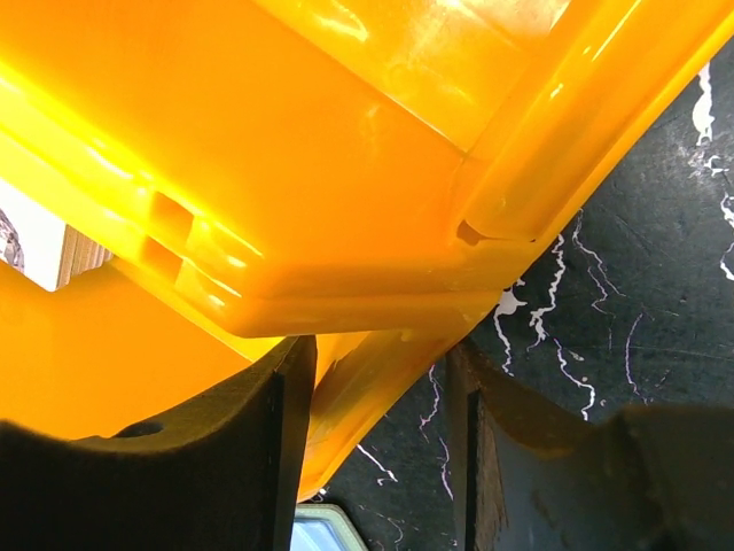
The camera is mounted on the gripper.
how much distance between gripper fingers and the orange bin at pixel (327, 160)
Answer in millimeters. Roughly is fine. Spell it out.
sixty-seven millimetres
